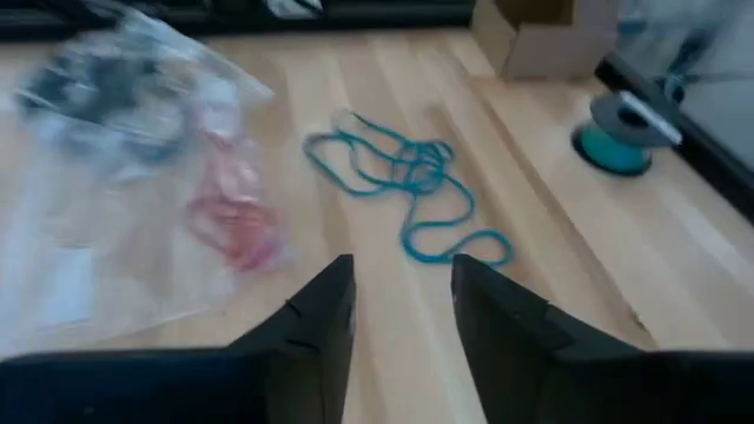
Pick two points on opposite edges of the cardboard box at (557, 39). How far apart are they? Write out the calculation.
True size ≈ 13.2 cm
Edges: (477, 39), (615, 39)
Size in pixels = 615 - 477 = 138 px
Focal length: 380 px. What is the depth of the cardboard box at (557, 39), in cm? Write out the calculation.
Depth = focal length * true size / size in pixels = 380 * 13.2 / 138 = 36.3 cm
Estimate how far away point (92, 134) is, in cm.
26.2
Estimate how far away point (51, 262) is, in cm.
21.8
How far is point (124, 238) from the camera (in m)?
0.231
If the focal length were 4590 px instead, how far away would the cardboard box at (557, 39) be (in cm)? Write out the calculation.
Depth = focal length * true size / size in pixels = 4590 * 13.2 / 138 = 439.0 cm
